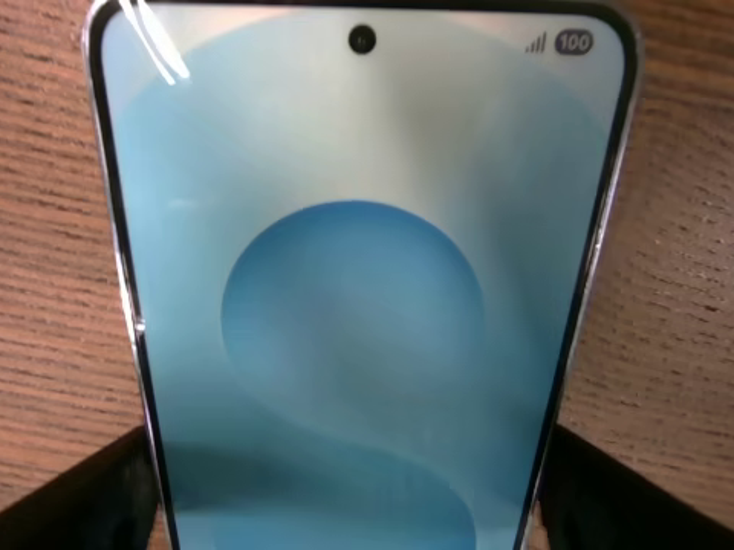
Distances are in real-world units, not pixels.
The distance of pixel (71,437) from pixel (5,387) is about 0.6 inches.
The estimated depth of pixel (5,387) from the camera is 3.6 inches.
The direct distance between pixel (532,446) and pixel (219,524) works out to 2.3 inches.
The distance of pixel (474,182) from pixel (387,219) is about 0.5 inches.
